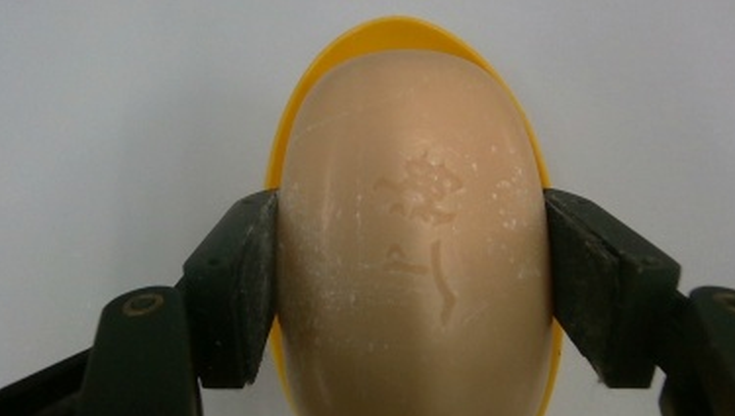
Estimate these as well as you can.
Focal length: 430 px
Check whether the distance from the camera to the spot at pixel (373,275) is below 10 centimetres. Yes
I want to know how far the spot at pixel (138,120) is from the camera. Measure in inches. It's 6.8 inches away.
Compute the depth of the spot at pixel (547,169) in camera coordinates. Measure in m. Roughly 0.170 metres from the viewpoint.
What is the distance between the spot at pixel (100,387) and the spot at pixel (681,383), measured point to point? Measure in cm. Somewhere around 8.0 centimetres.
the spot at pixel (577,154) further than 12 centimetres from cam Yes
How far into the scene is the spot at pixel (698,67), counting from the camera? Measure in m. Looks like 0.183 metres.
